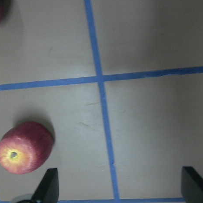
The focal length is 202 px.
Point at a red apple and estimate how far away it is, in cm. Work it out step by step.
Pixel: (24, 147)
Opposite edges: (8, 131), (41, 164)
Span in pixels = sqrt((41 - 8)**2 + (164 - 131)**2) = 47 px
Physical span ~ 7.2 cm
Distance from the camera = focal length * physical span / span in pixels = 202 * 7.2 / 47 = 30.9 cm
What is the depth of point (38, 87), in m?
0.326
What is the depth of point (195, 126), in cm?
32.3
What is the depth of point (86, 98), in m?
0.324
